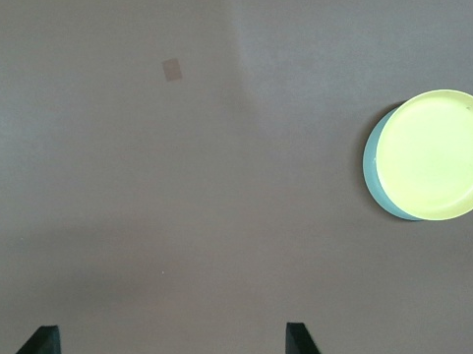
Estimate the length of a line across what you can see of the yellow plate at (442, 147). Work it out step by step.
Real span: about 18.7 cm
Edges: (441, 89), (441, 219)
Apparent span = 219 - 89 = 130 px
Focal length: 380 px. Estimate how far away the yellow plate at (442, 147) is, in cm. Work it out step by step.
Depth = focal length * real span / apparent span = 380 * 18.7 / 130 = 54.7 cm
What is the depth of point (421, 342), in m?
0.60
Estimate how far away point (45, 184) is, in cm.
57.4
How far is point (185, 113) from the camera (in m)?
0.56
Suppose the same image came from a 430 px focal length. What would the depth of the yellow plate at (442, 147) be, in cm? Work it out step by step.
Depth = focal length * real span / apparent span = 430 * 18.7 / 130 = 61.9 cm
